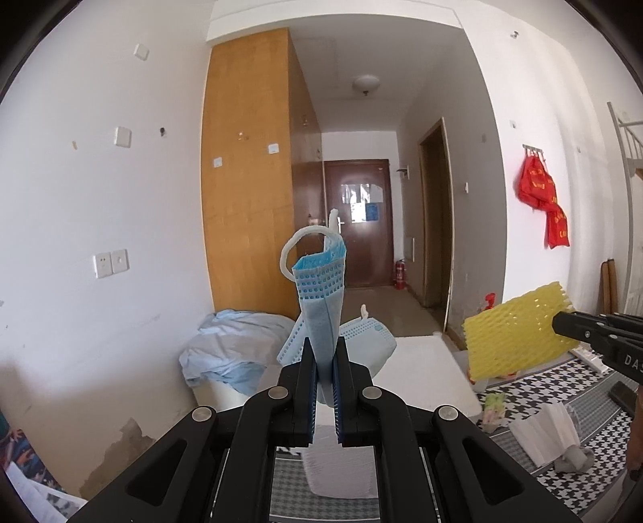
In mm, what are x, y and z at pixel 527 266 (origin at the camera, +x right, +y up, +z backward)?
(1293, 85, -1175)

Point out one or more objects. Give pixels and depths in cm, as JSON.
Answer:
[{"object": "netting", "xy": [518, 330], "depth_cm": 16.2}, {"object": "blue face mask", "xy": [321, 305], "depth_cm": 9.0}]

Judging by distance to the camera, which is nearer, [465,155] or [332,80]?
[465,155]

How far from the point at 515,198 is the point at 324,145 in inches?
123.26

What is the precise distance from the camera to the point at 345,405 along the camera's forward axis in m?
0.07

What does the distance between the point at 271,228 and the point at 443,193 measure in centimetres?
192.8

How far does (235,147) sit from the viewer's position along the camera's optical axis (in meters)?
1.26

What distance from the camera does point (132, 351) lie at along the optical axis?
0.76 metres

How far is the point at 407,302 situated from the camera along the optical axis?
3.09 m

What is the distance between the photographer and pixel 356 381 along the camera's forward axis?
8.7 centimetres

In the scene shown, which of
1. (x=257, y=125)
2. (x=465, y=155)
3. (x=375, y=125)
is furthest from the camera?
(x=375, y=125)

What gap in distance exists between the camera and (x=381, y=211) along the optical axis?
12.072 feet

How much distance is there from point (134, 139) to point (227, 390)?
49.16 inches

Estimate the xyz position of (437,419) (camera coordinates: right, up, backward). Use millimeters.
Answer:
(36, -44, -63)

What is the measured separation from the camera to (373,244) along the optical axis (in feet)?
12.47

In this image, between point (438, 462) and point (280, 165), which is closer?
point (438, 462)

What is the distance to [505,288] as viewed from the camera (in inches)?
48.19

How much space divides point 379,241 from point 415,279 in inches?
36.30
